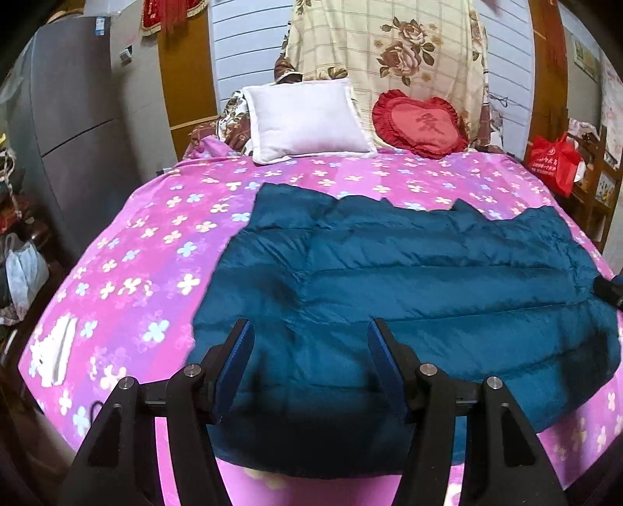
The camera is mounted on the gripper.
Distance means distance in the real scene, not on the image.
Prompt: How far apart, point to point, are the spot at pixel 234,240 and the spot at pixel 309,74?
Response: 0.871 metres

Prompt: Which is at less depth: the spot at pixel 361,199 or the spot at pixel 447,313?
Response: the spot at pixel 447,313

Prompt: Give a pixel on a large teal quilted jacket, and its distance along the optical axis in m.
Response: 409,296, 0.176 metres

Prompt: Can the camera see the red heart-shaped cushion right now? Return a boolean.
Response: true

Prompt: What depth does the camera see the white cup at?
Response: I can't answer that: there isn't a white cup in the photo.

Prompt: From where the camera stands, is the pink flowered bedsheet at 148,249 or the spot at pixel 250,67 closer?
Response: the pink flowered bedsheet at 148,249

